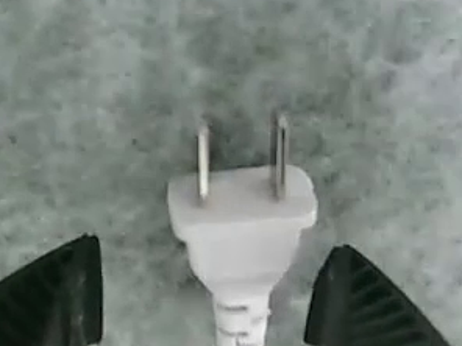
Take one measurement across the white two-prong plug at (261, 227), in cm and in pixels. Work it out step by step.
Actual span ≈ 2.4 cm
Edges: (189, 255), (316, 207)
Span in the image = √((316 − 189)² + (255 − 207)²) = 136 px
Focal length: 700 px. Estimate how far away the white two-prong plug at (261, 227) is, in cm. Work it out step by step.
Distance from the camera = focal length × actual span / span in the image = 700 × 2.4 / 136 = 12.4 cm
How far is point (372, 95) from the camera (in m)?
0.12
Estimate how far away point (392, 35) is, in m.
0.12
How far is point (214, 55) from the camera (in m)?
0.12
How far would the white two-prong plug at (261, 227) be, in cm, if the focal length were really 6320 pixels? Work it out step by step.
Distance from the camera = focal length × actual span / span in the image = 6320 × 2.4 / 136 = 111.5 cm
